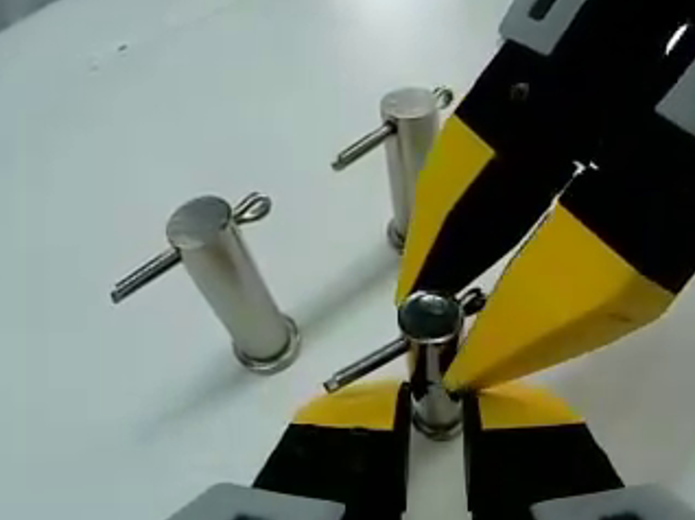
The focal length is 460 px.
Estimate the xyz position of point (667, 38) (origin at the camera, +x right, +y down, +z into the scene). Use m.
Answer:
(0.067, -0.046, 0.073)

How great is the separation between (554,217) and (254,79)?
276mm

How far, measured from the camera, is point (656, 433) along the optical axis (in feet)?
0.388

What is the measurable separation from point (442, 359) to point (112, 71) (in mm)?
406

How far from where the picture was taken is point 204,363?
166 millimetres

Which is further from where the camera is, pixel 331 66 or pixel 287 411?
pixel 331 66

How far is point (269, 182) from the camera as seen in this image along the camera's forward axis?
0.227 meters

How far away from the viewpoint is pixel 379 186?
21.3 centimetres

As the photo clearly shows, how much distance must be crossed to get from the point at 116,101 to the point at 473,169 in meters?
0.326

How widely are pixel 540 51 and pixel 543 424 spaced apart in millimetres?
76

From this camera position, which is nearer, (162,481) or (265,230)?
(162,481)

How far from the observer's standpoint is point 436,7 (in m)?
0.355

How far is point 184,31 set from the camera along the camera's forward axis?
15.74 inches

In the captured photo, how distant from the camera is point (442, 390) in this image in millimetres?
111

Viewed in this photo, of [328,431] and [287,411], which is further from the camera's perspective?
[287,411]

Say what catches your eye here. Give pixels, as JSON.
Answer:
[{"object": "cotter pin", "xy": [363, 368]}]

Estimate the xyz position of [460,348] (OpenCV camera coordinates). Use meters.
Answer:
(0.024, 0.020, 0.098)

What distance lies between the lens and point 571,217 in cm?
7.1
